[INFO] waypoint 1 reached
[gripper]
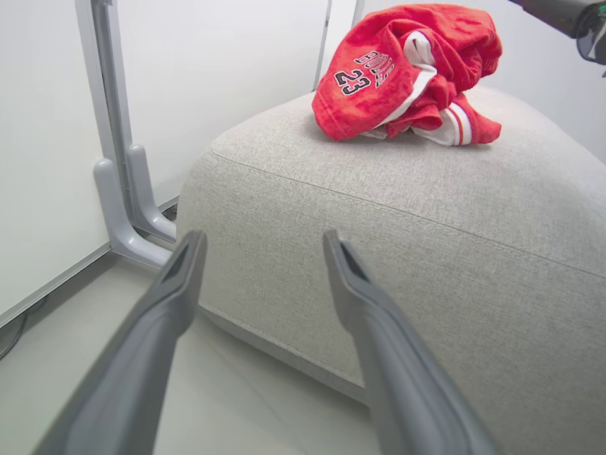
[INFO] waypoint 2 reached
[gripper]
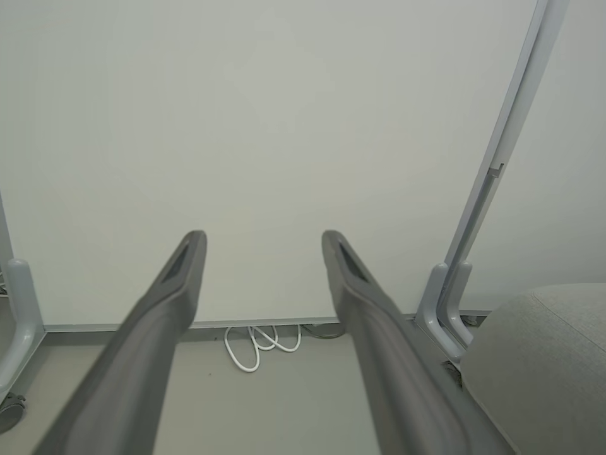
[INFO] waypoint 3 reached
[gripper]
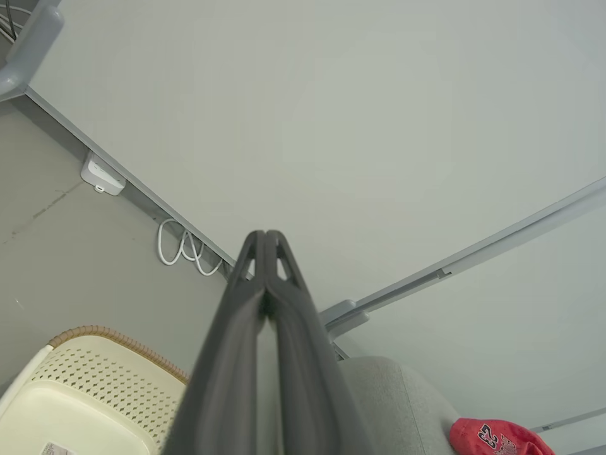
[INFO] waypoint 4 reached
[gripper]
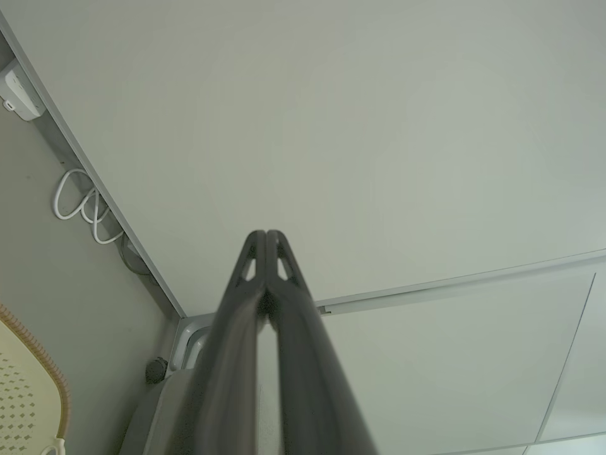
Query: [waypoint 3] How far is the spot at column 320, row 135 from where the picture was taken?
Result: Roughly 24.8 in
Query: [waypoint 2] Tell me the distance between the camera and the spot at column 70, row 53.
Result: Roughly 16.8 in
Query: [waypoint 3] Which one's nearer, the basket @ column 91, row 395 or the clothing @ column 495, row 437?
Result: The basket
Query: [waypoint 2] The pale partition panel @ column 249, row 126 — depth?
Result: Roughly 21.5 in
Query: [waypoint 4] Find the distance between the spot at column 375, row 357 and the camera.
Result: Roughly 41.9 in
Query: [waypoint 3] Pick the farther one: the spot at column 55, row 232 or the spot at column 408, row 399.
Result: The spot at column 408, row 399
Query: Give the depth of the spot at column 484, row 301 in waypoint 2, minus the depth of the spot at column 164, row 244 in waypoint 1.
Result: 13.1 in
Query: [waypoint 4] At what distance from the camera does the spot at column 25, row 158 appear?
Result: Roughly 21.1 in
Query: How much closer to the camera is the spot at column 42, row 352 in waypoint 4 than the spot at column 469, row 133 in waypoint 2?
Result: 12.4 in
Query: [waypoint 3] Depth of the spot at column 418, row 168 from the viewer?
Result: Roughly 26.9 in
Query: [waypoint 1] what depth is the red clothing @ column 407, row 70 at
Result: Roughly 12.6 in
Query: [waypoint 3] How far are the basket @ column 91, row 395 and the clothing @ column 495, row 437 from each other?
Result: Roughly 26.7 in
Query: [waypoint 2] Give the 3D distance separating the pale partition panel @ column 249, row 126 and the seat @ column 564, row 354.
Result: Roughly 23.7 in
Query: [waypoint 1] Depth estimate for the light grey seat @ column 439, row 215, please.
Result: Roughly 11.1 in
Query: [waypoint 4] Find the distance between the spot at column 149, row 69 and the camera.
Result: Roughly 20.4 in
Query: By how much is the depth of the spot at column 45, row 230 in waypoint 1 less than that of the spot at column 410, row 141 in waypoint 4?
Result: 8.3 in
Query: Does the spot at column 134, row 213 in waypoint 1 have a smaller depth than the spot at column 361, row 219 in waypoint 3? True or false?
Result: True
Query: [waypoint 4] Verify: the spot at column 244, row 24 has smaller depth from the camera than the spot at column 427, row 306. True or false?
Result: True
